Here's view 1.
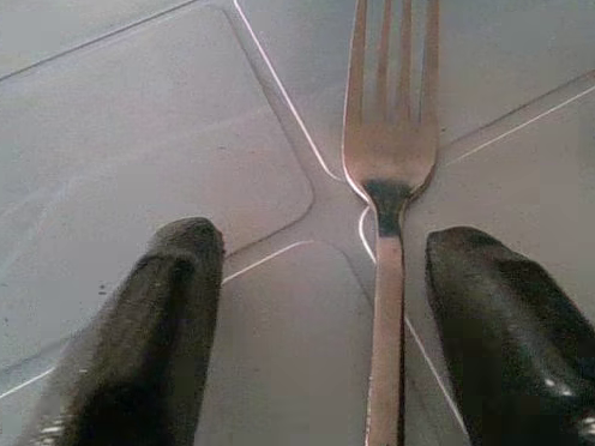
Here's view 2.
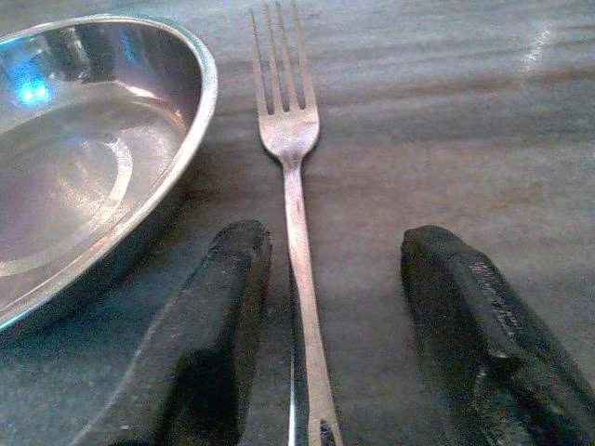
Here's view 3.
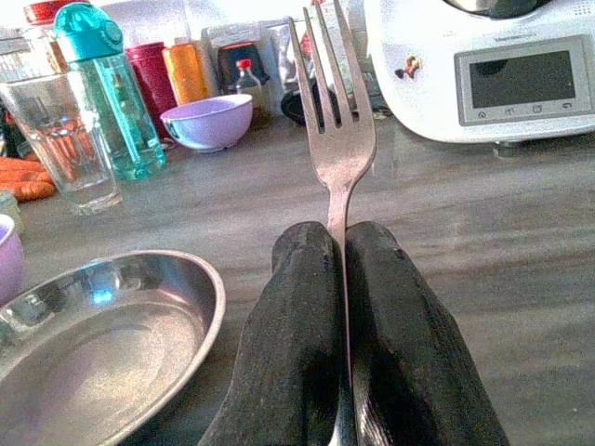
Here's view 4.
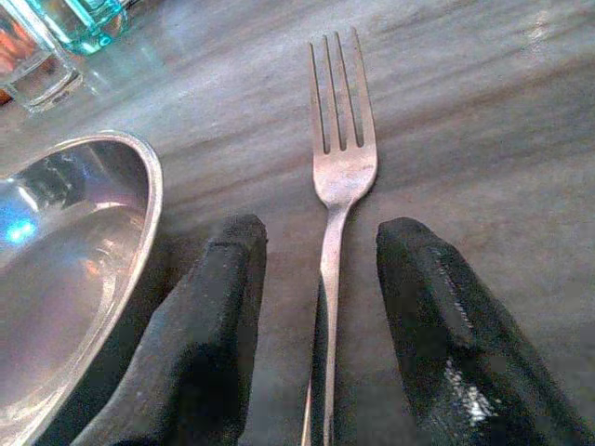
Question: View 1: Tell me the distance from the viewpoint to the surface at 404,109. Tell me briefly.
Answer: Around 0.128m.

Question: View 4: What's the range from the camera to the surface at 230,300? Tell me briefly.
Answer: Depth: 0.065m.

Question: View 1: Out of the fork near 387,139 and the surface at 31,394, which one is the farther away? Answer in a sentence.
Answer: I'd go with the fork near 387,139.

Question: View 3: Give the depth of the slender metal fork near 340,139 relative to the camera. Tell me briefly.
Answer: 0.124m from the camera.

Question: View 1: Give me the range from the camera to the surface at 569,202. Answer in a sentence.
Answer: It's roughly 0.110m from the lens.

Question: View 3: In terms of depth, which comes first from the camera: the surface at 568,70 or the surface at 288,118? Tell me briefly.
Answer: Going with the surface at 568,70.

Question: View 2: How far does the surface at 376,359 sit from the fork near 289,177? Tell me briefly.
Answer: approx 0.062m

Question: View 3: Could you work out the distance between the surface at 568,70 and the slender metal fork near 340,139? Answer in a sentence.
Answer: My estimate is 0.365m.

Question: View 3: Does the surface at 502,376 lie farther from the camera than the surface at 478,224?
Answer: no

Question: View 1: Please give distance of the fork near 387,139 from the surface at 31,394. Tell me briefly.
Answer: 0.098m or so.

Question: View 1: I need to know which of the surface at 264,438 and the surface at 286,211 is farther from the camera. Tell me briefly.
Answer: The surface at 286,211.

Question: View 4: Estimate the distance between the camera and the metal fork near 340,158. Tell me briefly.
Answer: Estimated at 0.131m.

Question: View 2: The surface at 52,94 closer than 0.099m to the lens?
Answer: no

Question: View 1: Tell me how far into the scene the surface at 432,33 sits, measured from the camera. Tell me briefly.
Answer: Roughly 0.146m.

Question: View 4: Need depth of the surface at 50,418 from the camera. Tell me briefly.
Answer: Estimated at 0.080m.

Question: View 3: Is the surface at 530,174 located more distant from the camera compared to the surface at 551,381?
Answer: yes

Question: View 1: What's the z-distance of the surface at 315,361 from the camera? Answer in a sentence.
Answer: It's 0.093m away.

